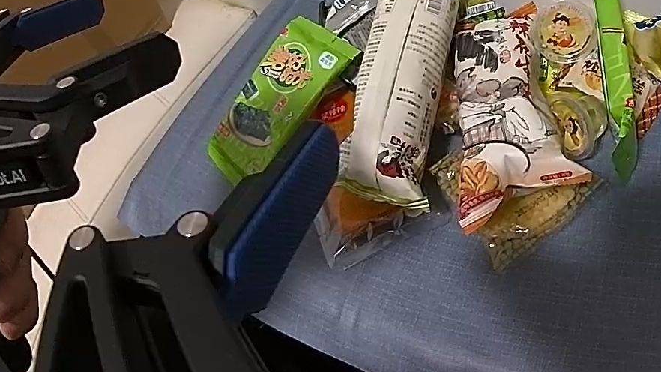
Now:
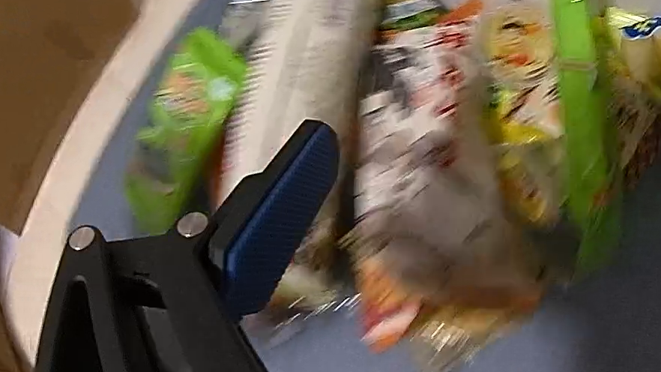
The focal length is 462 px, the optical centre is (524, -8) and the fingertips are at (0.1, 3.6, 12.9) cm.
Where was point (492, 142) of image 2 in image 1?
[546, 97]
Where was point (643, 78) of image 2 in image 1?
[646, 58]
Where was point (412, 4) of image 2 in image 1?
[483, 6]
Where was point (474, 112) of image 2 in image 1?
[534, 75]
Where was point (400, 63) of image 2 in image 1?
[484, 40]
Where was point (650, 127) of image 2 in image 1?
[654, 94]
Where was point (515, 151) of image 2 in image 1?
[563, 103]
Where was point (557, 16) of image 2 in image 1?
[597, 7]
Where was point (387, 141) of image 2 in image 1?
[477, 87]
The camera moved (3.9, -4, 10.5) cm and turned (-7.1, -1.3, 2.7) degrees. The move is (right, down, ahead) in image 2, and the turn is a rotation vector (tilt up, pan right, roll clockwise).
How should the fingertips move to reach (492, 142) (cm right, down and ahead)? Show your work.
Same point in image 1: (546, 97)
Lens distortion: small
Corrected for the turn = (546, 97) rotated by (7.1, 1.3, -2.7) degrees = (559, 37)
Disparity in y = 37 - 142 = -105 px
Pixels from centre = 37 - (-8) = 45 px
Depth = (focal length · move down - pixels from centre · move ahead) / disparity = (462 · (-4) - 45 · 10.5) / (-105) = (-1848 - 472.5) / (-105) = -2320.5 / (-105) = 22.1 cm
Right of the camera ≈ -1.6 cm
Down from the camera ≈ 7.4 cm
From the fingertips = (right, down, depth) - fingertips = (-1.6, 7.4, 22.1) - (0.1, 3.6, 12.9) = (-1.7, 3.8, 9.2) cm
Would the fingertips close on that exact spot? no
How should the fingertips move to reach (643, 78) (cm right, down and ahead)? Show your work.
Same point in image 1: (646, 58)
Lens distortion: small
Corrected for the turn = (646, 58) rotated by (7.1, 1.3, -2.7) degrees = (658, -5)
Disparity in y = -5 - 78 = -83 px
Pixels from centre = -5 - (-8) = 3 px
Depth = (focal length · move down - pixels from centre · move ahead) / disparity = (462 · (-4) - 3 · 10.5) / (-83) = (-1848 - 31.5) / (-83) = -1879.5 / (-83) = 22.6 cm
Right of the camera ≈ 6.0 cm
Down from the camera ≈ 4.3 cm
From the fingertips = (right, down, depth) - fingertips = (6.0, 4.3, 22.6) - (0.1, 3.6, 12.9) = (5.9, 0.7, 9.7) cm
Would the fingertips close on that exact spot? no
